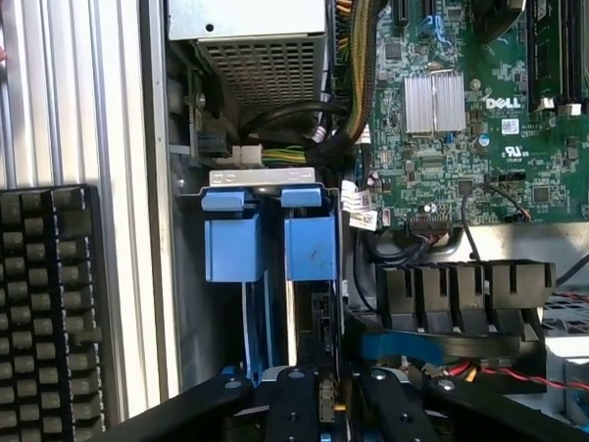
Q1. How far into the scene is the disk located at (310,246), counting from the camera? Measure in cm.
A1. approximately 16.3 centimeters

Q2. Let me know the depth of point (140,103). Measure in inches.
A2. approximately 13.0 inches

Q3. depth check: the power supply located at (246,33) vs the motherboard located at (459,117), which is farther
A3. the motherboard

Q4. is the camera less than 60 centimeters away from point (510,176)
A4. yes

